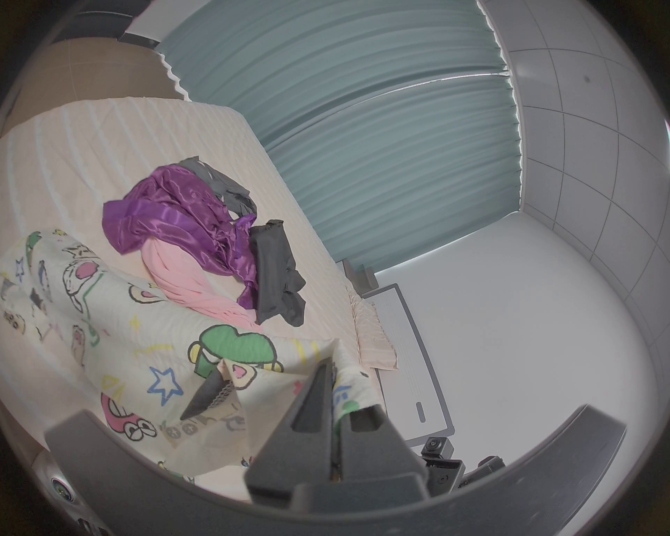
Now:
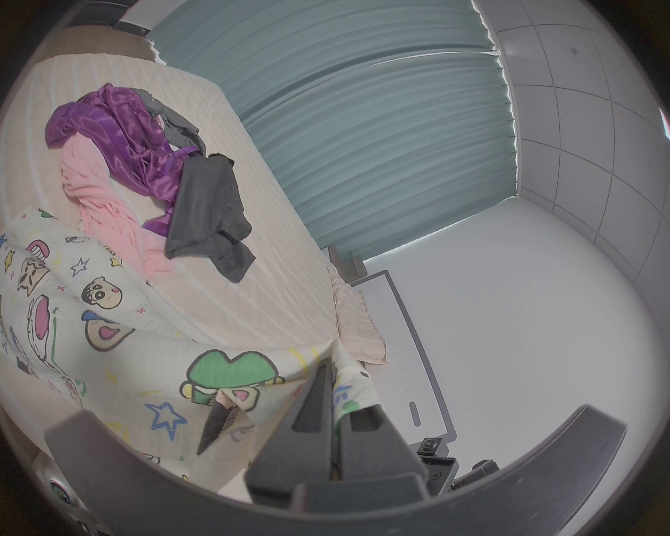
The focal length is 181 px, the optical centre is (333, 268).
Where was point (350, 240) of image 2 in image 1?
[363, 255]
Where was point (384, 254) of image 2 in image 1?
[394, 267]
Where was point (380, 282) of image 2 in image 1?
[390, 294]
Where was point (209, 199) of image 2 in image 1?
[278, 270]
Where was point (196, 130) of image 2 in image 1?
[247, 193]
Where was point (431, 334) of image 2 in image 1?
[435, 344]
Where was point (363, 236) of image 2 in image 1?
[375, 251]
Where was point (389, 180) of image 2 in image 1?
[401, 201]
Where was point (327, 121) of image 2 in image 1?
[345, 148]
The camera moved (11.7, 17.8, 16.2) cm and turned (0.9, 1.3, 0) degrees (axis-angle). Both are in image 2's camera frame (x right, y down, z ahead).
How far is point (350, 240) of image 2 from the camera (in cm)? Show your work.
Match in image 1: (363, 255)
Lens distortion: small
Corrected for the turn = (363, 255) rotated by (-0.9, -1.3, 0) degrees = (359, 258)
Disparity in y = 258 - 240 = 18 px
Pixels from centre = 258 - 268 = -10 px
Depth = (focal length × move down - pixels from centre × move ahead) / disparity = (181 × 17.8 - (-10) × 16.2) / 18 = (3221.8 - (-162)) / 18 = 3383.8 / 18 = 188.0 cm
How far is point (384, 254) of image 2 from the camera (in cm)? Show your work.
Match in image 1: (394, 267)
Lens distortion: small
Corrected for the turn = (394, 267) rotated by (-0.9, -1.3, 0) degrees = (389, 270)
Disparity in y = 270 - 254 = 16 px
Pixels from centre = 270 - 268 = 2 px
Depth = (focal length × move down - pixels from centre × move ahead) / disparity = (181 × 17.8 - 2 × 16.2) / 16 = (3221.8 - 32.4) / 16 = 3189.4 / 16 = 199.3 cm
